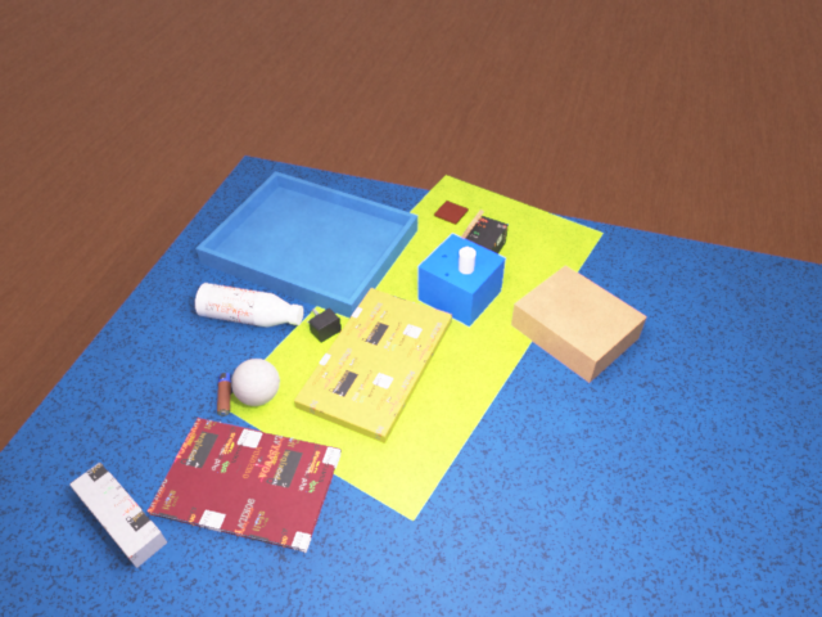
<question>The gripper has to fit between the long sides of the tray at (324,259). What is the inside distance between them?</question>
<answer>0.224 m</answer>
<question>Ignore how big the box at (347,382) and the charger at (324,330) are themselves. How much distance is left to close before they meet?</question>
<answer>0.008 m</answer>
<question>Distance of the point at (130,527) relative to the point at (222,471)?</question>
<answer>0.128 m</answer>
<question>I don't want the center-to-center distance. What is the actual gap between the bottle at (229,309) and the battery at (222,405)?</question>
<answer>0.095 m</answer>
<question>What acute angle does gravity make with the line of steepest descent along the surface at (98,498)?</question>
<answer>90°</answer>
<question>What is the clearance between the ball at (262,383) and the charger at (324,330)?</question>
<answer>0.092 m</answer>
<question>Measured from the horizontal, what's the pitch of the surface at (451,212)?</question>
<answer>1°</answer>
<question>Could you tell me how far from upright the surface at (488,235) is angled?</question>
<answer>89°</answer>
